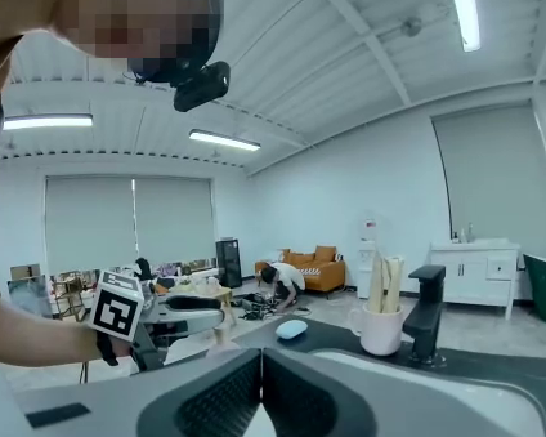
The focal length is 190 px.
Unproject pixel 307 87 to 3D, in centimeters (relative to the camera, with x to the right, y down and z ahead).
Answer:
(43.3, -164.5, 226.3)

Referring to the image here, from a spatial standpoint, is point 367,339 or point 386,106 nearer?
point 367,339

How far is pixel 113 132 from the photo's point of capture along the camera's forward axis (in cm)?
237.2

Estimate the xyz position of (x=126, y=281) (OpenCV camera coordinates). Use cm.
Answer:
(-21.0, 8.4, 22.6)

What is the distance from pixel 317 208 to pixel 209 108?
2.34 meters

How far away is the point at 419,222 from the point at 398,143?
112.8cm

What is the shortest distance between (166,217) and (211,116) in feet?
7.82

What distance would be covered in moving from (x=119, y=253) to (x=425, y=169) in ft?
17.15

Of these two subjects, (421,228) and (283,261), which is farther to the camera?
(283,261)

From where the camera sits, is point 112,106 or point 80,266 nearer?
point 112,106

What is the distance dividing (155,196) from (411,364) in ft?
14.50

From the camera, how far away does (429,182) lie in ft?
7.32

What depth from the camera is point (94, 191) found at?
2.94 m

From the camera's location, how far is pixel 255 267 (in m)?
4.01

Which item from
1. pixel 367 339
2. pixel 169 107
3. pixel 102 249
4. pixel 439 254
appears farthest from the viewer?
pixel 102 249

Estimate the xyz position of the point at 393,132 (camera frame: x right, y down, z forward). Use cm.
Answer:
(172.5, -129.0, 255.5)

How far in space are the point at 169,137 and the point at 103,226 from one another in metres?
2.10

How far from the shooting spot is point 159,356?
21.3 centimetres

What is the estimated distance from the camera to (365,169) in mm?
2886

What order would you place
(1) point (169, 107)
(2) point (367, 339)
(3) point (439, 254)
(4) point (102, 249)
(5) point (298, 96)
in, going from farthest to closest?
(4) point (102, 249) > (5) point (298, 96) > (1) point (169, 107) > (3) point (439, 254) > (2) point (367, 339)

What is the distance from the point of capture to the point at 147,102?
1.83 metres

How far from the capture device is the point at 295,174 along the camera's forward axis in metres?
3.89

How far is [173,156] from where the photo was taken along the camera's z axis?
3.77 meters
